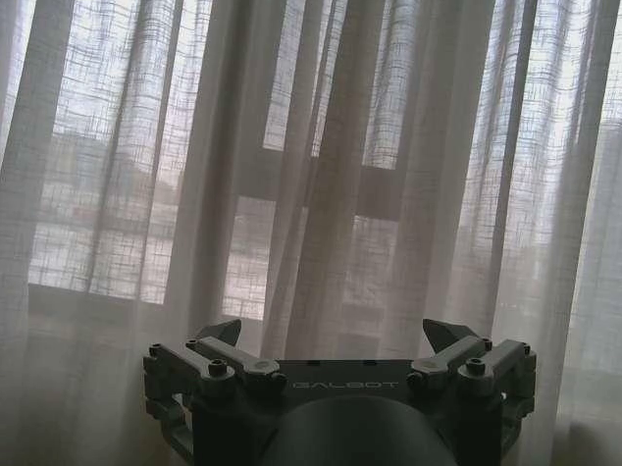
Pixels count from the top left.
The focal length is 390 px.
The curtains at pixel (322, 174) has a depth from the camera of 31.5 inches.
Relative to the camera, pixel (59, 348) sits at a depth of 31.7 inches.
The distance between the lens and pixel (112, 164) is 31.8 inches.
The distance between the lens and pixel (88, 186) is 32.5 inches.
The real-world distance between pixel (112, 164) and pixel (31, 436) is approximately 22.7 inches.
